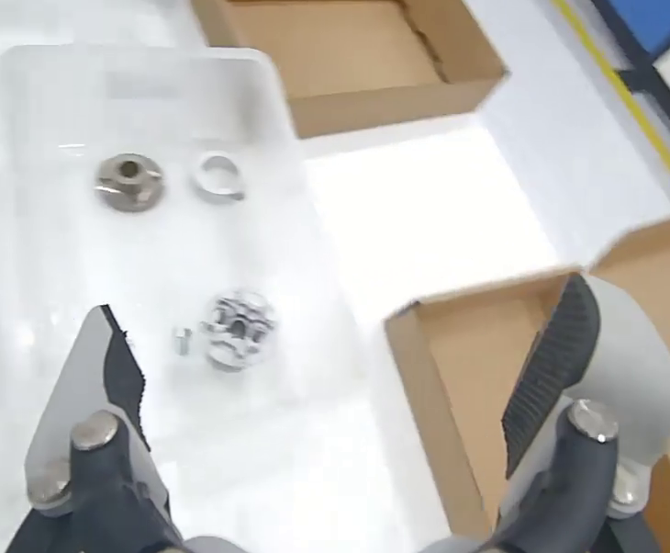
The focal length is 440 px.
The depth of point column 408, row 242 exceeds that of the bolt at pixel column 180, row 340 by ten centimetres.
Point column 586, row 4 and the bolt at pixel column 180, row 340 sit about two hundred sixty-seven centimetres from each other.
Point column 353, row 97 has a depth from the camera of forty-four centimetres.
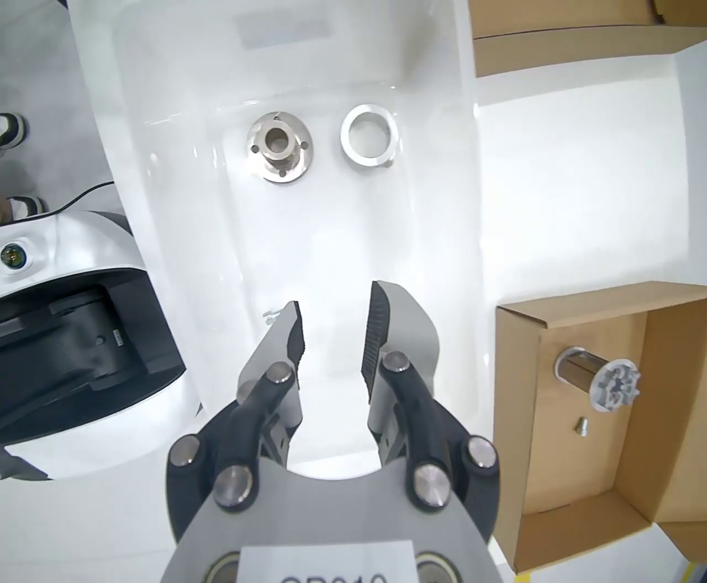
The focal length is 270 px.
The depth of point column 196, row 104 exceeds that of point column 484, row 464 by fourteen centimetres.
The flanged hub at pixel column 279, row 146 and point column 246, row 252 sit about ten centimetres from each other.
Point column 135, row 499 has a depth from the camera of ninety-two centimetres.
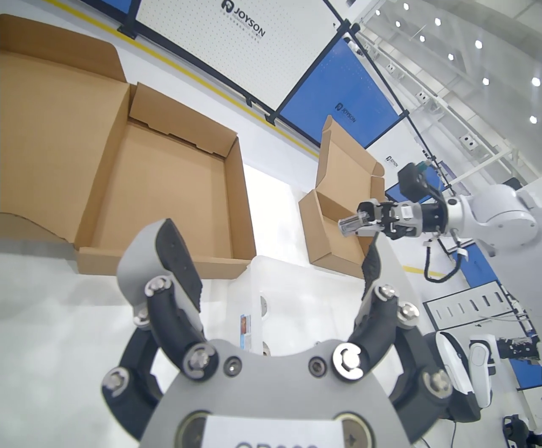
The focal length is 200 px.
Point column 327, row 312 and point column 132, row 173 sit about forty-eight centimetres from each other.
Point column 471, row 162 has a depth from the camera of three hundred ninety centimetres.
